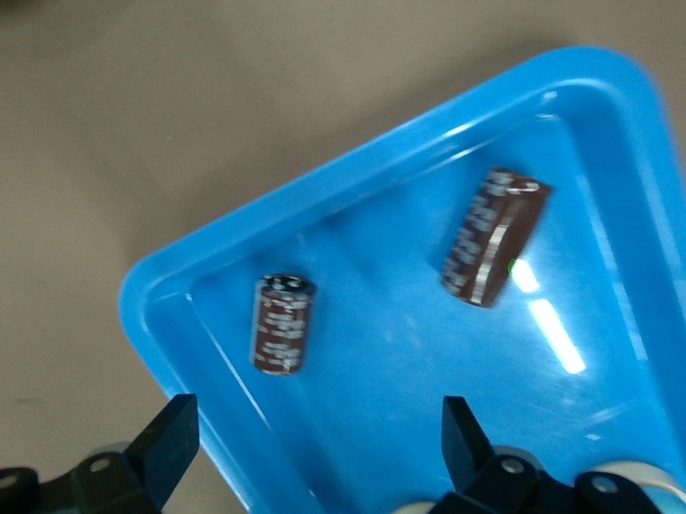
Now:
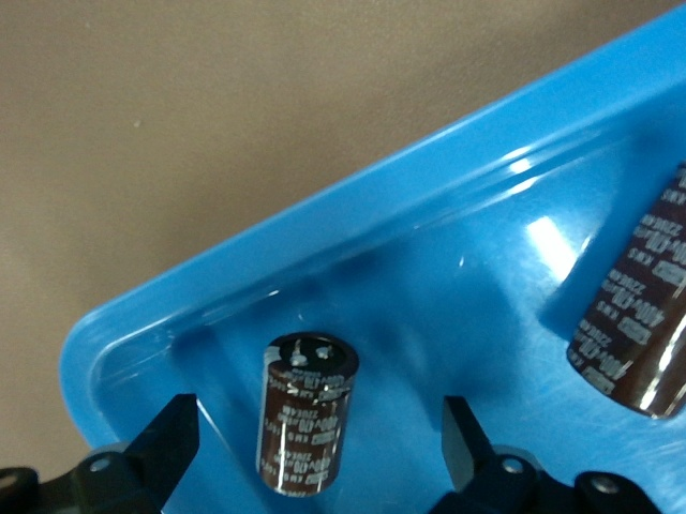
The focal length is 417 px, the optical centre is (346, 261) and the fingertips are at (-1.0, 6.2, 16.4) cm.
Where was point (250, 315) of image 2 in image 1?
[245, 264]
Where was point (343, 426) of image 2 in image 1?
[308, 329]
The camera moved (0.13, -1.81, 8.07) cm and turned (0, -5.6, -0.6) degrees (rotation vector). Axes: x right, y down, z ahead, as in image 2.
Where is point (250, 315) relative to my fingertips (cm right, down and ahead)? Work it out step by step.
Match in image 1: (245, 264)
Lens distortion: small
Without the rotation = (245, 264) rotated by (0, 5.6, 0.6) degrees = (287, 263)
Parallax in y = 263 - 315 = -52 px
Pixels from centre = 263 - 261 = 2 px
Depth = (focal length * move down - pixels from centre * move ahead) / parallax = (417 * (-1.81) - 2 * 8.07) / (-52) = (-754.77 - 16.14) / (-52) = -770.91 / (-52) = 14.8 cm
Right of the camera = (x - centre x) * depth / focal length = (250 - 346) * 14.8 / 417 = -3.4 cm
Down from the camera = (y - centre y) * depth / focal length = (315 - 261) * 14.8 / 417 = 1.9 cm
Offset = (right, down, depth) - fingertips = (-3.4, 1.9, 14.8) - (-1.0, 6.2, 16.4) = (-2.4, -4.3, -1.6) cm
Would closing now pinch that exact spot? no
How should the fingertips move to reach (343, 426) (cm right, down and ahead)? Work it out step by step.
Match in image 1: (308, 329)
Lens distortion: small
Without the rotation = (308, 329) rotated by (0, 5.6, 0.6) degrees = (348, 329)
Parallax in y = 329 - 426 = -97 px
Pixels from centre = 329 - 261 = 68 px
Depth = (focal length * move down - pixels from centre * move ahead) / parallax = (417 * (-1.81) - 68 * 8.07) / (-97) = (-754.77 - 548.76) / (-97) = -1303.53 / (-97) = 13.4 cm
Right of the camera = (x - centre x) * depth / focal length = (343 - 346) * 13.4 / 417 = -0.1 cm
Down from the camera = (y - centre y) * depth / focal length = (426 - 261) * 13.4 / 417 = 5.3 cm
Offset = (right, down, depth) - fingertips = (-0.1, 5.3, 13.4) - (-1.0, 6.2, 16.4) = (0.9, -0.9, -3.0) cm
Would closing now pinch that exact spot? maybe
